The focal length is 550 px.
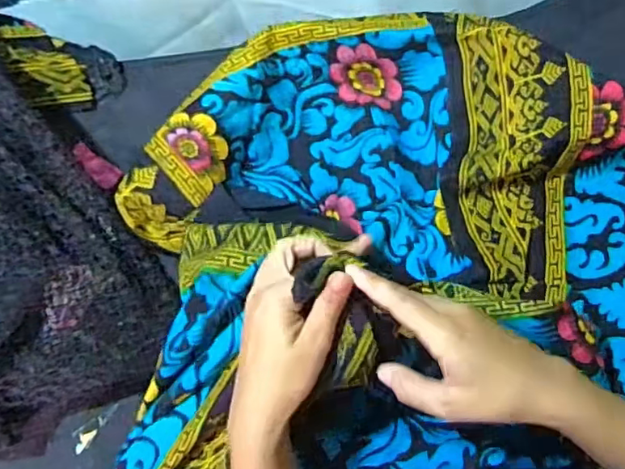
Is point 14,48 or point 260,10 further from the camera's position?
point 260,10

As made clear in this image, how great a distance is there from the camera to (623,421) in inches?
12.86

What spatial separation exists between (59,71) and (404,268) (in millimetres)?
420

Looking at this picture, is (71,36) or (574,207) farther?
(71,36)

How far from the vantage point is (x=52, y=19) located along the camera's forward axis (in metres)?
0.828

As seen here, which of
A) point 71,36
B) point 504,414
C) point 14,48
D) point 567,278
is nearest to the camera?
point 504,414

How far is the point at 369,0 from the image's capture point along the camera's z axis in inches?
33.25

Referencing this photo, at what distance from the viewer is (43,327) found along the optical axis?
1.706ft

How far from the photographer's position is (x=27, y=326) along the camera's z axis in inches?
20.28

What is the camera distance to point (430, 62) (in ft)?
1.874

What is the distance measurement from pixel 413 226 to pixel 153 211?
24.5cm

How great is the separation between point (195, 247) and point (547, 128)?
1.104 ft

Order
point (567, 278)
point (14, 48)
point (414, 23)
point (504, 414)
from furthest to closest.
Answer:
point (14, 48), point (414, 23), point (567, 278), point (504, 414)

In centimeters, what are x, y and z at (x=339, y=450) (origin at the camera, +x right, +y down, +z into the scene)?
(2.5, 17.4, 44.4)

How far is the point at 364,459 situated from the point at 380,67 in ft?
1.287

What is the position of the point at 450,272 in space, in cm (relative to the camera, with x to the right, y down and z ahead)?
(12.9, 3.5, 49.6)

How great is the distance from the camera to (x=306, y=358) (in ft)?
1.188

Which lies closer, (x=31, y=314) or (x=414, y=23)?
(x=31, y=314)

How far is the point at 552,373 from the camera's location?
332mm

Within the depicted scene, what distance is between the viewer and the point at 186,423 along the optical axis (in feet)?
1.517

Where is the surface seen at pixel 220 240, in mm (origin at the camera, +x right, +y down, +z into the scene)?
(-72, 6, 500)

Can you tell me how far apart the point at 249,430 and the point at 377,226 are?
0.792 ft

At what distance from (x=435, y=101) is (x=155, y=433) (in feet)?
1.328
